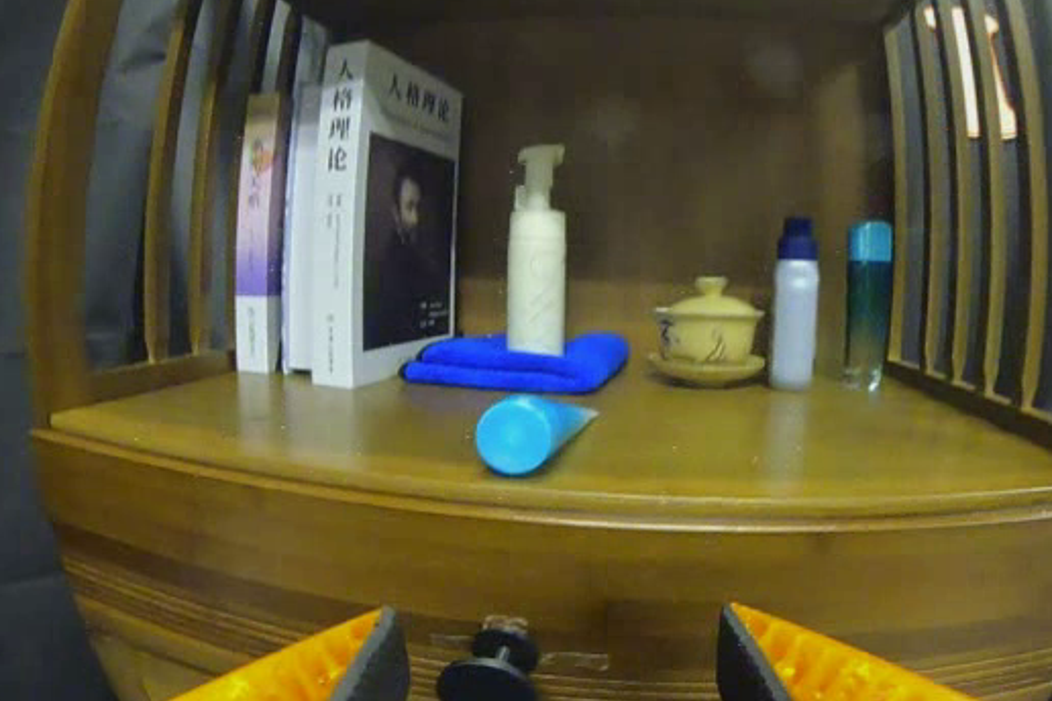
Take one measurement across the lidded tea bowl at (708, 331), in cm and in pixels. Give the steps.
Actual size ~ 7.0 cm
Opposite edges: (660, 333), (757, 329)
Size in the image = sqrt((757 - 660)**2 + (333 - 329)**2) = 97 px
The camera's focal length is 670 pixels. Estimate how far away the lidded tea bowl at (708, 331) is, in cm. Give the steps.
Depth = focal length * actual size / size in the image = 670 * 7.0 / 97 = 48.4 cm
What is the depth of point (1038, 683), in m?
0.213
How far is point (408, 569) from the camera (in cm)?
24.6
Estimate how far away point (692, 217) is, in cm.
57.3
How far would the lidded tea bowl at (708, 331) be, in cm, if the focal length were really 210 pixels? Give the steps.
Depth = focal length * actual size / size in the image = 210 * 7.0 / 97 = 15.2 cm
